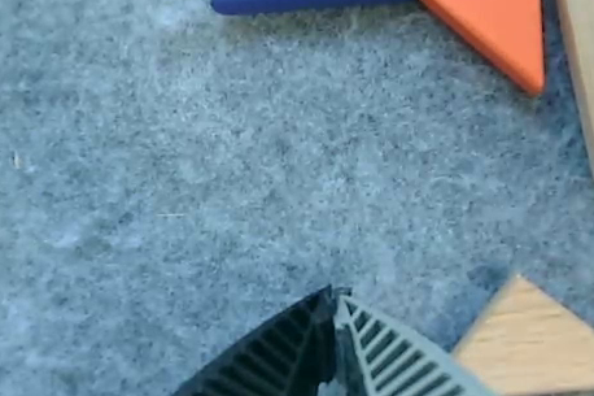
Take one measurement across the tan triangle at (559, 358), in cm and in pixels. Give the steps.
Physical span: about 1.7 cm
Endpoints: (533, 395), (586, 323)
Span in pixels = sqrt((586 - 533)^2 + (395 - 323)^2) = 89 px
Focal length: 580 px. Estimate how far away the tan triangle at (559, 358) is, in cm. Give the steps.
Depth = focal length * physical span / span in pixels = 580 * 1.7 / 89 = 11.1 cm
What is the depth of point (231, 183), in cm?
13.2
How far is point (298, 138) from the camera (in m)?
0.131
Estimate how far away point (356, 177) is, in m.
0.129
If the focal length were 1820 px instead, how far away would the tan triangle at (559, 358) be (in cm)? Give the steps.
Depth = focal length * physical span / span in pixels = 1820 * 1.7 / 89 = 34.8 cm
